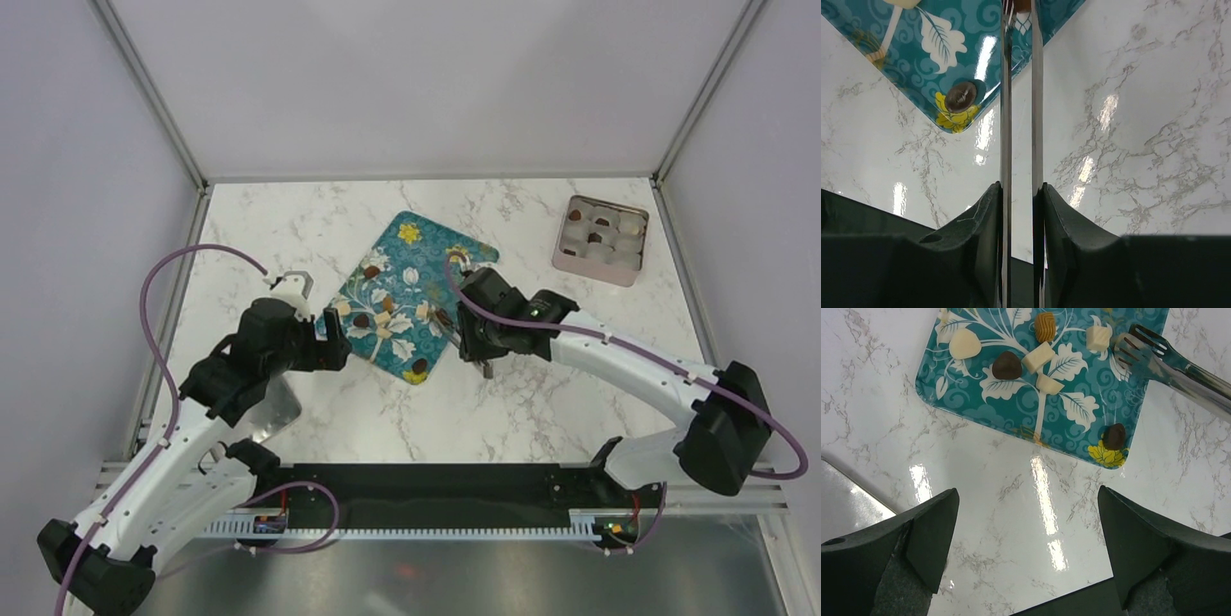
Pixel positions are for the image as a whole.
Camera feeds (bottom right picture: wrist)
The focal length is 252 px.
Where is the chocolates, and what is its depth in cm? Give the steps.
Position in the image: (1007, 365)
Endpoints: (992, 365), (1021, 365)
Size in pixels = 1021 − 992 = 29 px
Real size ≈ 3.1 cm
Distance = focal length × real size / size in pixels = 252 × 3.1 / 29 = 26.9 cm
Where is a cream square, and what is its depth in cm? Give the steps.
Position in the image: (1097, 337)
Endpoints: (1086, 338), (1110, 338)
Size in pixels = 1110 − 1086 = 24 px
Real size ≈ 2.9 cm
Distance = focal length × real size / size in pixels = 252 × 2.9 / 24 = 30.4 cm
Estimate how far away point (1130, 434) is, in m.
0.326
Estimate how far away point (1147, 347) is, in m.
0.288
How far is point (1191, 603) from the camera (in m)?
0.066
